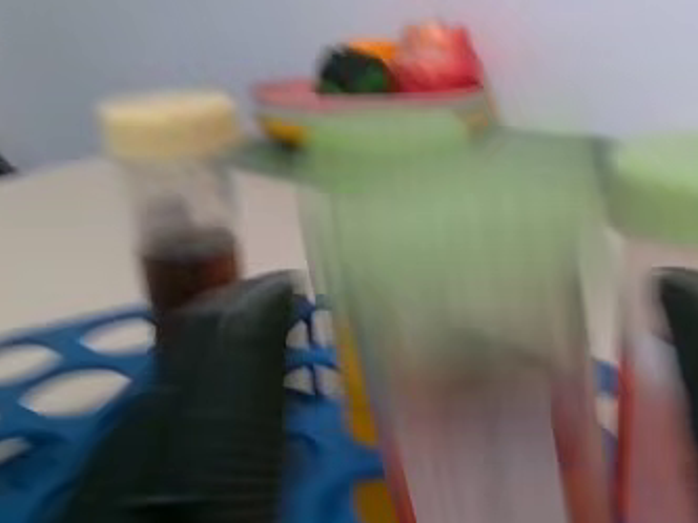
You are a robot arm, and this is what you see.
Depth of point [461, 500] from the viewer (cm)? 11.5 cm.
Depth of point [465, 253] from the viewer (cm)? 10.9 cm.
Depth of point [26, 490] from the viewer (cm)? 19.3 cm.
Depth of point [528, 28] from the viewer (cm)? 63.7 cm.
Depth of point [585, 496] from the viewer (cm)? 11.8 cm.
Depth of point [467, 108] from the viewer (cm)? 65.5 cm.
